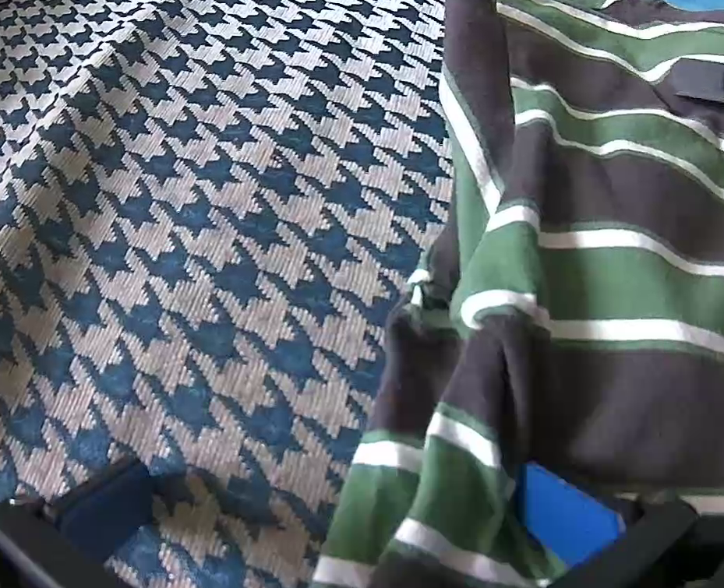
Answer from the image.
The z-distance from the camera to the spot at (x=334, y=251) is 0.182m.
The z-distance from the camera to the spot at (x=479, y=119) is 0.173m.
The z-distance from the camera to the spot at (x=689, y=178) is 0.178m.
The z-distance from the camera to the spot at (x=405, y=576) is 0.114m.
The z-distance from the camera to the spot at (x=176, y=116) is 0.220m.
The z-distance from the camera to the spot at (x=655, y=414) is 0.128m.
